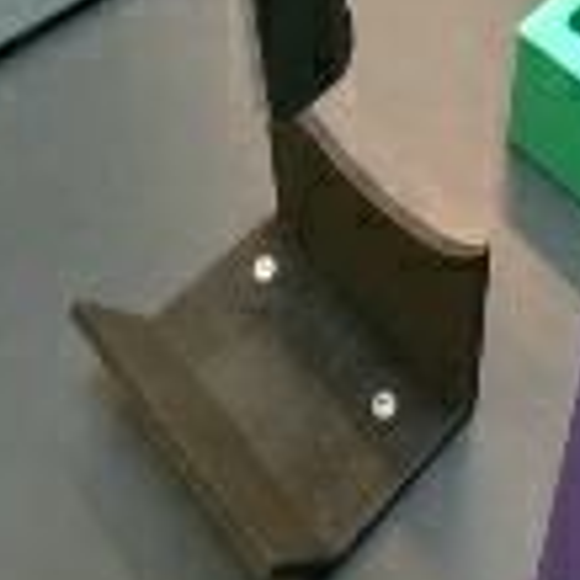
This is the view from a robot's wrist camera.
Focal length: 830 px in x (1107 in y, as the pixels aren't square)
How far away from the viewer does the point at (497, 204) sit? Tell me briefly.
It's 0.391 m away.

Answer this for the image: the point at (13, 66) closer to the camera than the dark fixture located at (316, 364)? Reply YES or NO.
NO.

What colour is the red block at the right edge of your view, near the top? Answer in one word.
Green

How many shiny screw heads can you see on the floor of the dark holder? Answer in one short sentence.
There are two shiny screw heads.

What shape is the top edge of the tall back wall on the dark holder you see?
A concave curve

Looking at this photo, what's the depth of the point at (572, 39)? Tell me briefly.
0.367 m, roughly.

